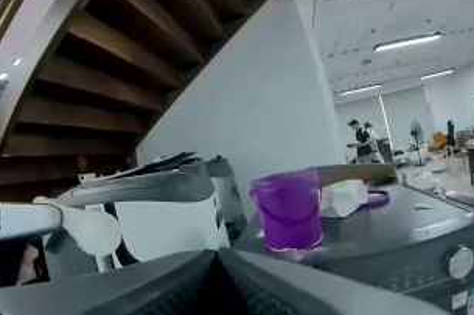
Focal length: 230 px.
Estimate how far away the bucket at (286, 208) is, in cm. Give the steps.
True size ≈ 14.3 cm
Edge pixels: (258, 216), (320, 207)
Size in the image = √((320 − 258)² + (216 − 207)²) = 63 px
Distance = focal length × true size ÷ size in the image = 230 × 14.3 ÷ 63 = 52.2 cm
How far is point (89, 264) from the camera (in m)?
0.648
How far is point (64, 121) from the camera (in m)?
1.320
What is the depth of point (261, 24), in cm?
189.9
